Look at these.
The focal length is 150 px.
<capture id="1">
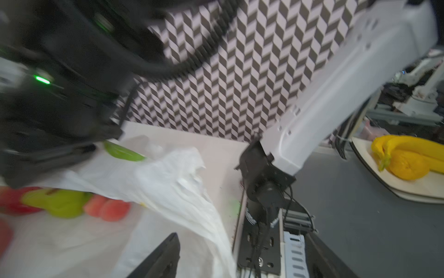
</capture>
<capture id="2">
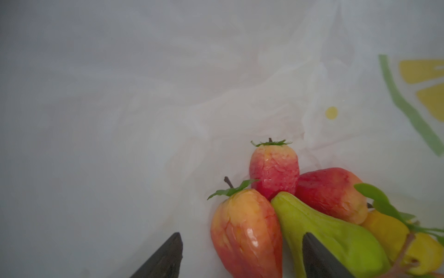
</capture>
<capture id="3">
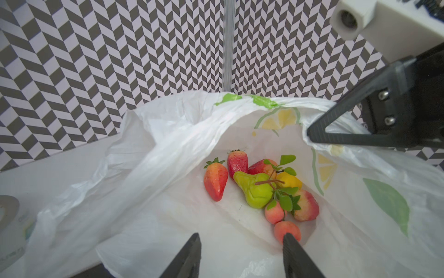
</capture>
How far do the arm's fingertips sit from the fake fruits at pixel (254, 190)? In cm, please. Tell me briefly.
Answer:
Distance is 21.5cm.
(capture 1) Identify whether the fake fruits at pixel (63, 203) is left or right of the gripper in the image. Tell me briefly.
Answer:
For the fake fruits at pixel (63, 203), it's left.
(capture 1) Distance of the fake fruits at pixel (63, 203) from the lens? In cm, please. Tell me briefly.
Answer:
It's 26.3cm away.
